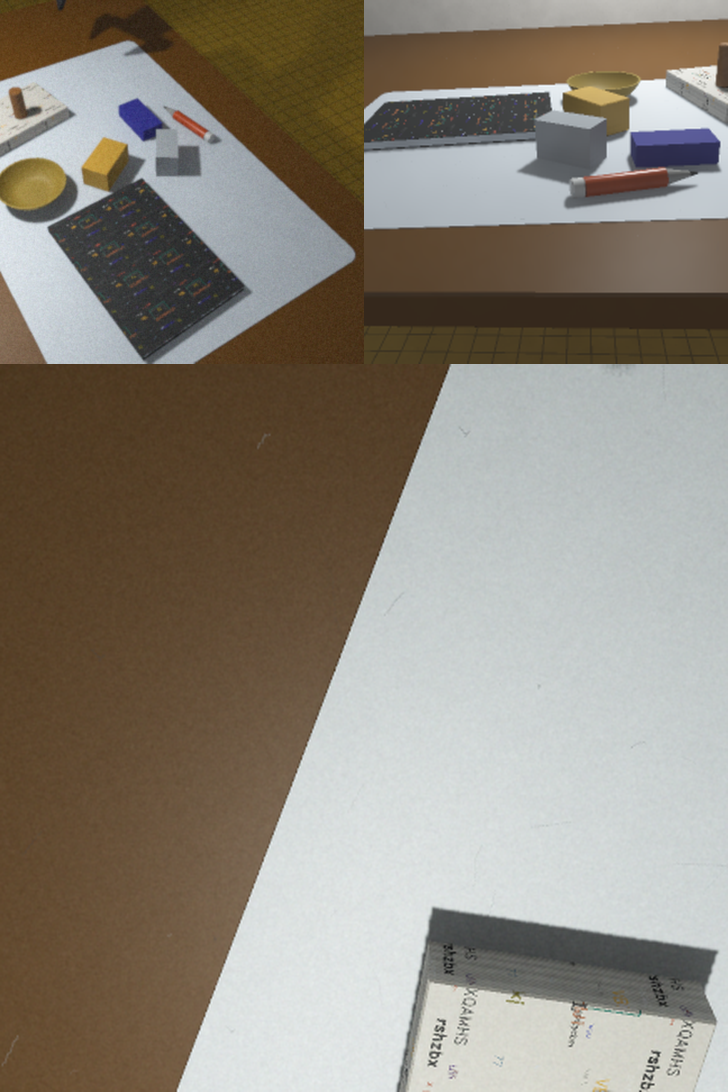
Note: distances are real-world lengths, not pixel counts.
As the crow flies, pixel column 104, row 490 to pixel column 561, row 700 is 15 cm.
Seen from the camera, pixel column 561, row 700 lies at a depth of 29 cm.
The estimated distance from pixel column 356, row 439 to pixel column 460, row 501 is 3 cm.
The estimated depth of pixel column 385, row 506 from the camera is 28 cm.
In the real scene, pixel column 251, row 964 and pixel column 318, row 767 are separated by 8 cm, point to point.
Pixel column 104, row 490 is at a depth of 28 cm.
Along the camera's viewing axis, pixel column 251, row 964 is 33 cm out.
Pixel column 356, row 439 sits 27 cm from the camera.
